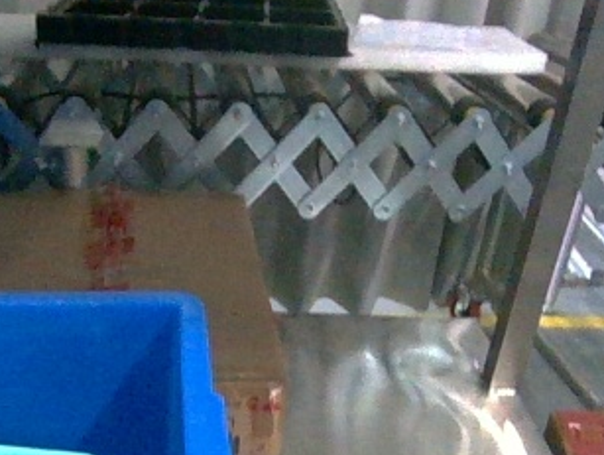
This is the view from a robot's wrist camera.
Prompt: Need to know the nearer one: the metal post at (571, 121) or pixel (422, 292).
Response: The metal post at (571, 121)

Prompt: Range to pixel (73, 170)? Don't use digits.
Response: One hundred eight centimetres

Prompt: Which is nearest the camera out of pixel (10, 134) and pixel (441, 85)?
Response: Pixel (10, 134)

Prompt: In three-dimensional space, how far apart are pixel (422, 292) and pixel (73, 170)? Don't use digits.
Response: One hundred nine centimetres

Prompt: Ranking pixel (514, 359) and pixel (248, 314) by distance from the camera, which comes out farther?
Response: Pixel (514, 359)

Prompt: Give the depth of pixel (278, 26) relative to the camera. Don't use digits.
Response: One hundred twenty-three centimetres

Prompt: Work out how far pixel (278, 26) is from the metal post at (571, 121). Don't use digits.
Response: Forty-eight centimetres

